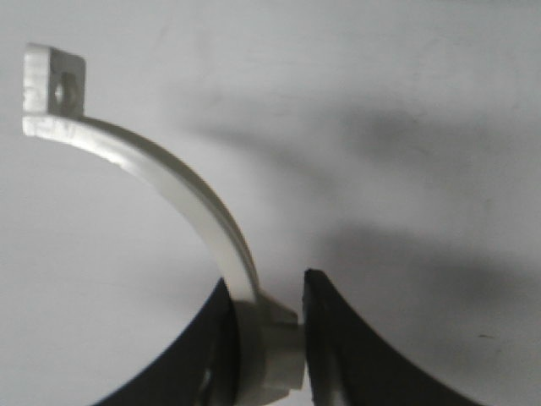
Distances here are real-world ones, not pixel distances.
spatial distance the point at 452,218 to the point at 461,271: 2.6 cm
viewer distance to the point at 319,339: 8.0 cm
the point at 452,218 camera distance: 19.2 cm
